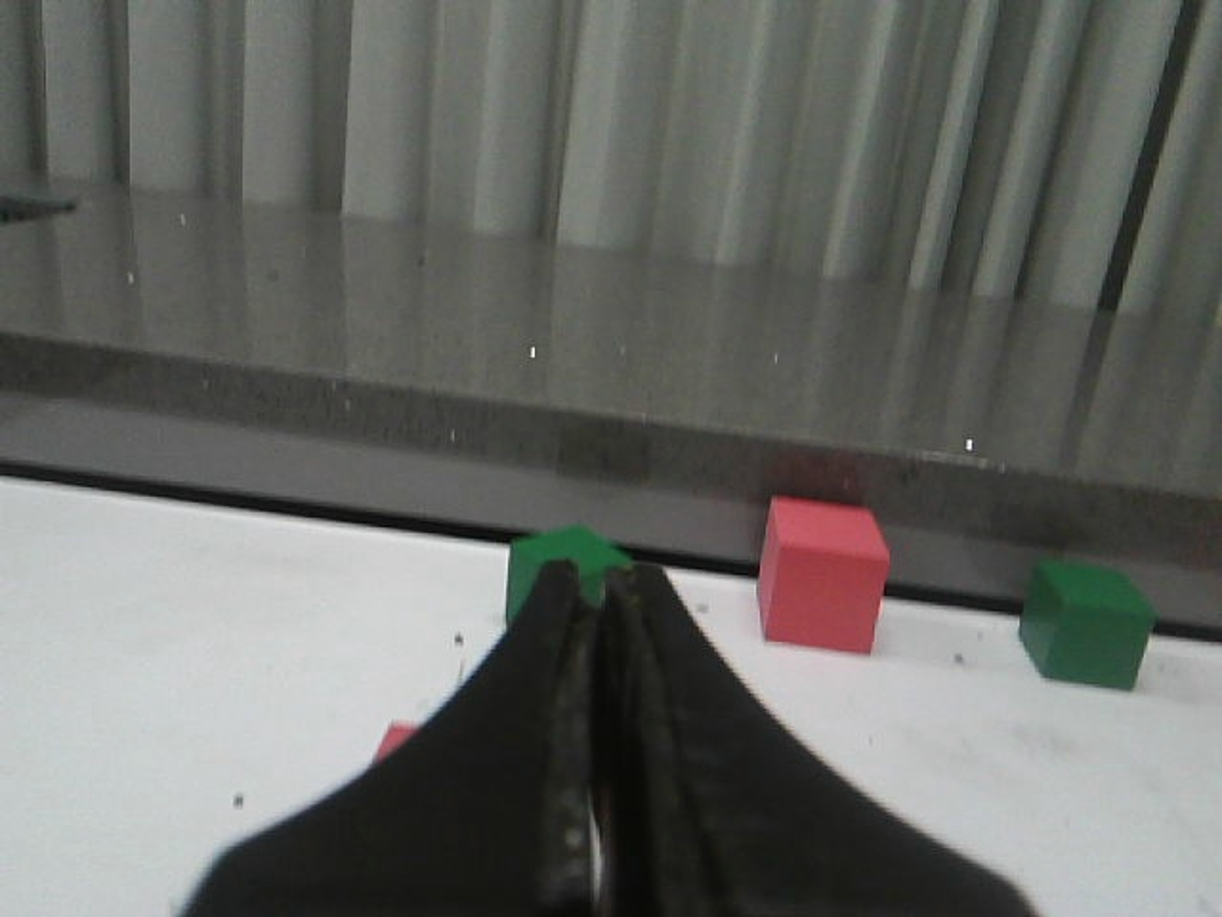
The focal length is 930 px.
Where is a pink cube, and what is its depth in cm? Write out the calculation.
Location: (825, 562)
Endpoints: (813, 646), (833, 504)
Apparent size = sqrt((833 - 813)^2 + (646 - 504)^2) = 143 px
Actual size ≈ 8.4 cm
Depth = focal length * actual size / apparent size = 930 * 8.4 / 143 = 54.6 cm
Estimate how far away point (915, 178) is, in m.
1.160
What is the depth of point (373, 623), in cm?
50.2
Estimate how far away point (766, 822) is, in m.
0.066
